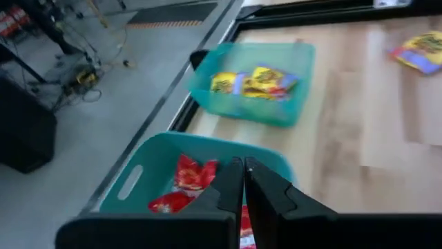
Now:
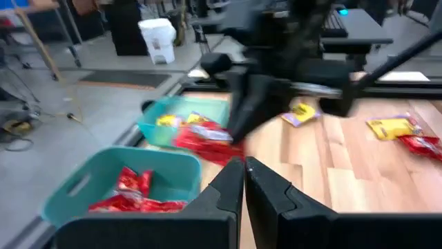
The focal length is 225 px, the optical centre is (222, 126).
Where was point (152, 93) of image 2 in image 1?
[199, 28]
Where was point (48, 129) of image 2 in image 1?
[110, 78]
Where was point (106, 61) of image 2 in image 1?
out of view
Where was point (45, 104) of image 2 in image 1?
[102, 53]
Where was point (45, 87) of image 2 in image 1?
[98, 36]
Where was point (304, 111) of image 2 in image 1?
[440, 45]
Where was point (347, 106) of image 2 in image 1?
moved
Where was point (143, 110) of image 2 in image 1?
[194, 64]
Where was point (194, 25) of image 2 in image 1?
out of view
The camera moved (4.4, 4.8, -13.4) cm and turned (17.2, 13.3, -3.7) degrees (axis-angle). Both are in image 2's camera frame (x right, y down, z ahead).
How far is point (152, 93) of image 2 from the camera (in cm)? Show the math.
Same point in image 1: (199, 28)
Lens distortion: small
With the camera's turn undone = (199, 28) rotated by (-17.2, -13.3, 3.7) degrees = (152, 96)
Shift in y = 96 - 93 = 3 px, too small to triangulate
Depth by eye ≈ 280.4 cm
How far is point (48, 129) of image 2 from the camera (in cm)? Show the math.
Same point in image 1: (110, 78)
Lens distortion: small
With the camera's turn undone = (110, 78) rotated by (-17.2, -13.3, 3.7) degrees = (41, 135)
Shift in x = 41 - 48 = -7 px, too small to triangulate
Depth by eye ≈ 233.3 cm
